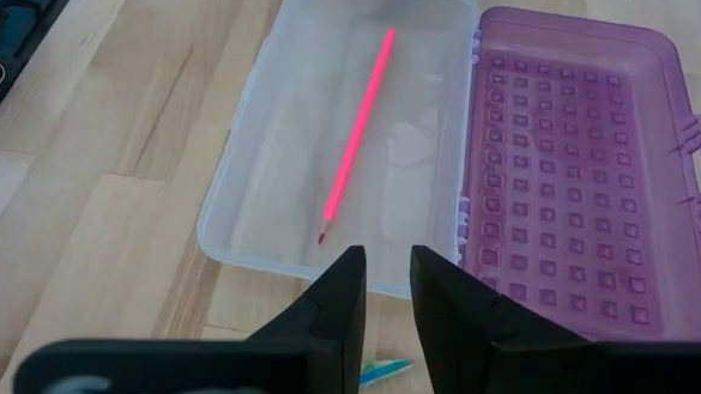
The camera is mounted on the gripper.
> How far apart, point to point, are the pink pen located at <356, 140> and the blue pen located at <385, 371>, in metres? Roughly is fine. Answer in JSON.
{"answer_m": 0.14}
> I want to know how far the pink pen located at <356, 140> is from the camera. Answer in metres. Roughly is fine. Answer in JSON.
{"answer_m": 0.26}
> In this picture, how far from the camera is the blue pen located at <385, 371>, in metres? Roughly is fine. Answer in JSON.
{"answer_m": 0.20}
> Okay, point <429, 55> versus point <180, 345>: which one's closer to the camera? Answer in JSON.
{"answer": "point <180, 345>"}
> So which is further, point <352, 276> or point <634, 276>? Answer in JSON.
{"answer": "point <634, 276>"}
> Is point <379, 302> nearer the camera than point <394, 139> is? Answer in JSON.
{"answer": true}
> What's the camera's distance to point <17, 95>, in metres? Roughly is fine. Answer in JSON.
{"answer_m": 0.27}
